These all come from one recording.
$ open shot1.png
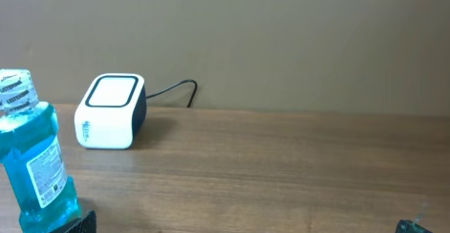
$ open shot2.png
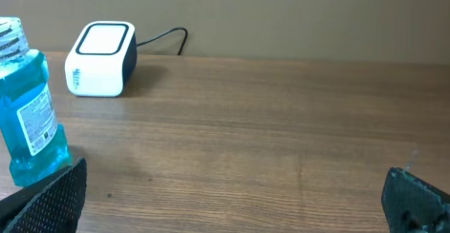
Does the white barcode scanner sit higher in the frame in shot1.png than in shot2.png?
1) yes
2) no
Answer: 2)
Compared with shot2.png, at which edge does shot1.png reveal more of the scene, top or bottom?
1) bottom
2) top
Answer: 2)
